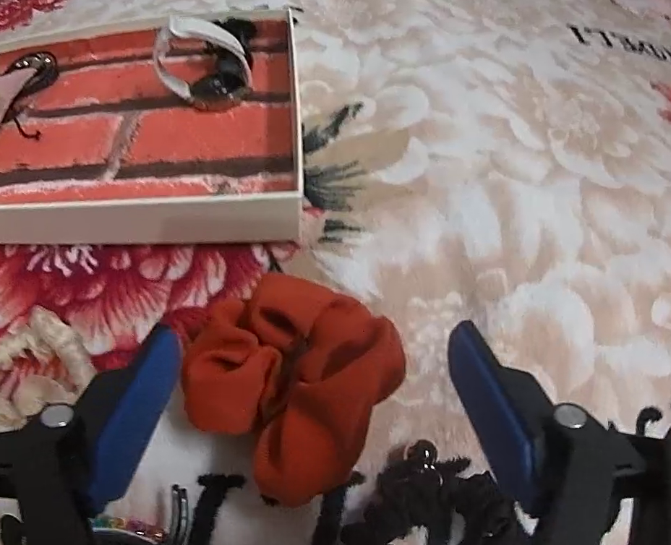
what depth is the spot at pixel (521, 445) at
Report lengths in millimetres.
about 75mm
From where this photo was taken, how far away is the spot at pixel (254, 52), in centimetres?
about 34.5cm
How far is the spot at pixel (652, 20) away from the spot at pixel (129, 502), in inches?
about 33.3in
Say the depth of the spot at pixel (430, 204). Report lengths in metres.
about 0.248m
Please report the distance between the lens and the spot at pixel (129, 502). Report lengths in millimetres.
about 150mm
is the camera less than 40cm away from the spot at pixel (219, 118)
yes
